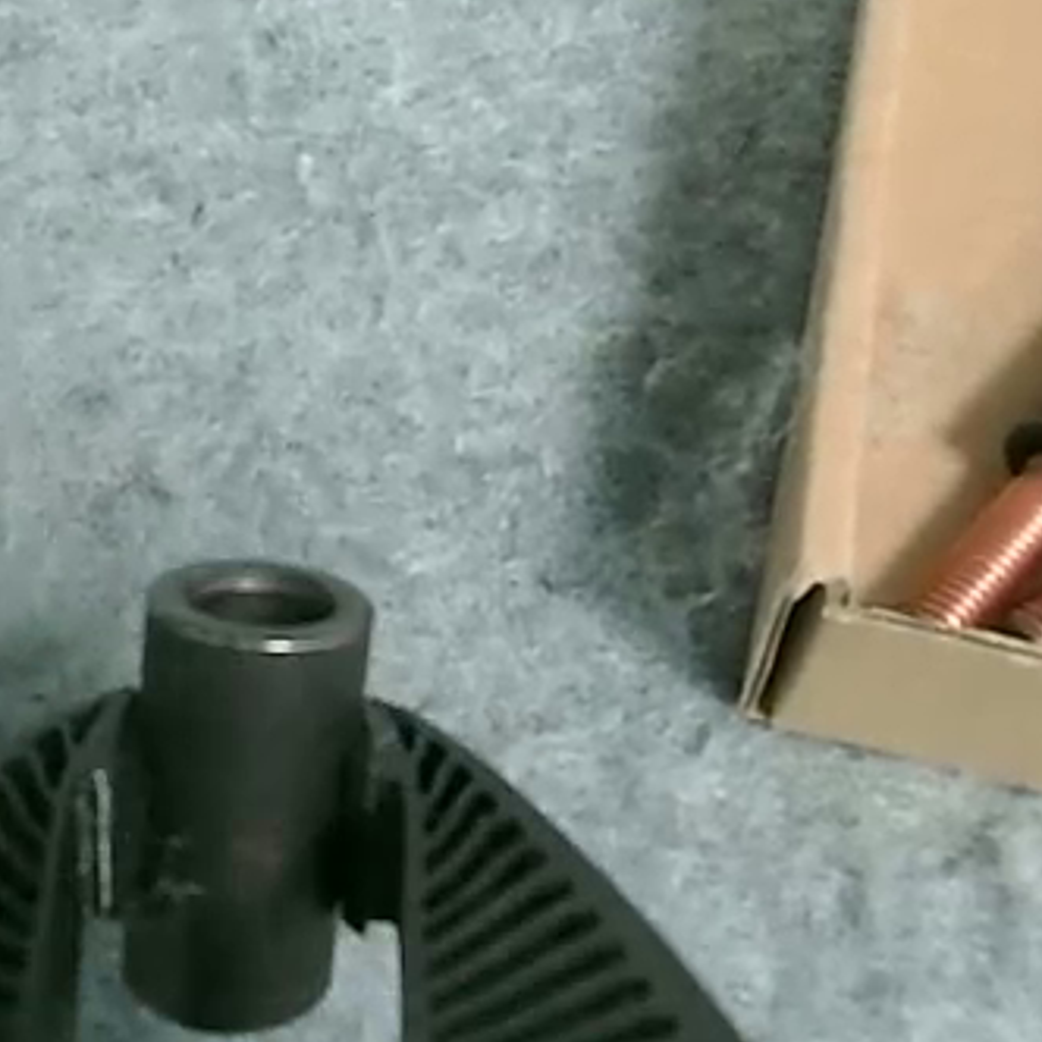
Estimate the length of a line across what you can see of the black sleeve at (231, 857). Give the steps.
Physical size ≈ 4.1 cm
Edge pixels: (213, 1029), (262, 567)
Size in the image = √((262 − 213)² + (1029 − 567)²) = 465 px
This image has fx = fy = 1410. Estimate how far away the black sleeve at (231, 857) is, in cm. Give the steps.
Distance = focal length × physical size / size in the image = 1410 × 4.1 / 465 = 12.4 cm
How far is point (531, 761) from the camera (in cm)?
17.1
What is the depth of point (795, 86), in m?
0.23
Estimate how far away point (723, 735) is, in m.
0.17
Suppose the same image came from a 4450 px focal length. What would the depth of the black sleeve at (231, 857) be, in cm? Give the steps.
Distance = focal length × physical size / size in the image = 4450 × 4.1 / 465 = 39.2 cm
